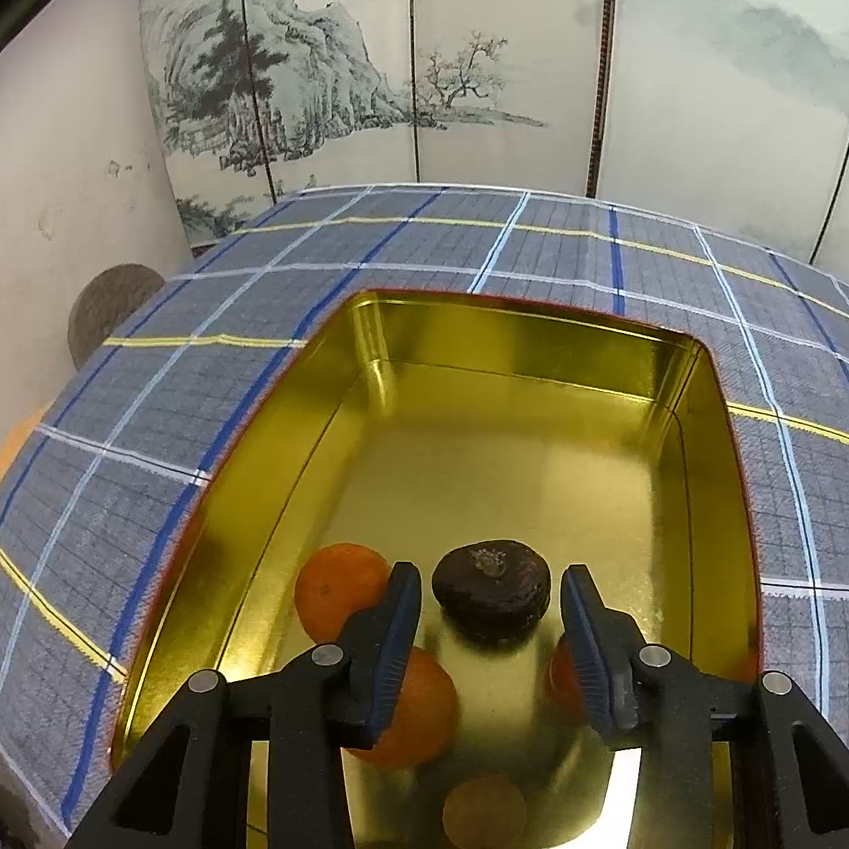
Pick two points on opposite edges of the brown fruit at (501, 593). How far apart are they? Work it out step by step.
Actual size ≈ 3.6 cm
Edge pixels: (442, 608), (550, 581)
Size in pixels = √((550 − 442)² + (608 − 581)²) = 111 px
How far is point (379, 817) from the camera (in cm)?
10.1
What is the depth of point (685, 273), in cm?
32.2
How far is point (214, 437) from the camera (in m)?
0.200
